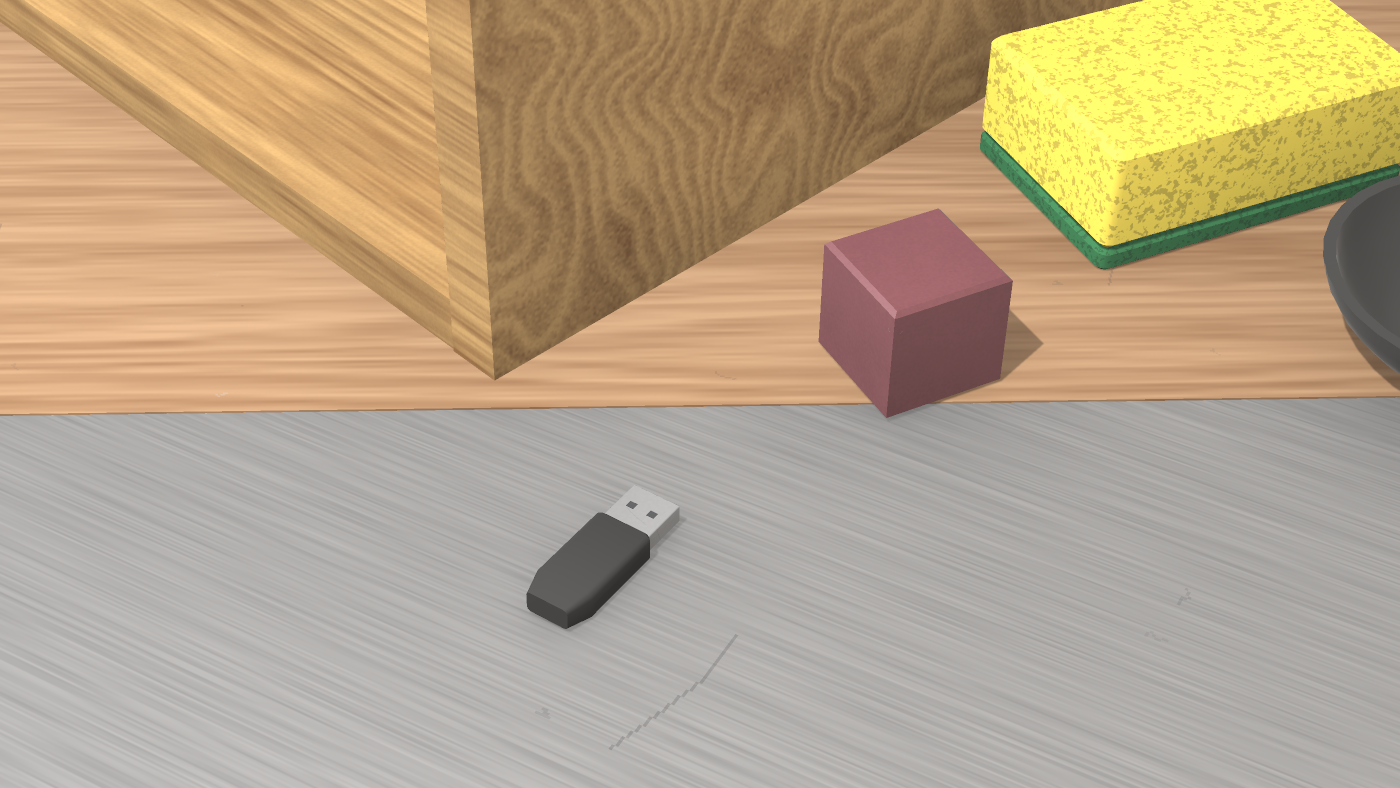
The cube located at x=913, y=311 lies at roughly 47.5 cm from the camera.
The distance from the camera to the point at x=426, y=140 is 55.1 cm.
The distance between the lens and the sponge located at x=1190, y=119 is 52.6 cm.
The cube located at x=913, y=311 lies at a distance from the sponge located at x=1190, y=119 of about 10.0 cm.
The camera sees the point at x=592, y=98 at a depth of 47.9 cm.
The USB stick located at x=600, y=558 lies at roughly 44.9 cm from the camera.
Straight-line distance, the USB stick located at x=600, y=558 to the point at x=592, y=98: 10.4 cm.
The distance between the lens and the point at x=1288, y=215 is 55.4 cm.
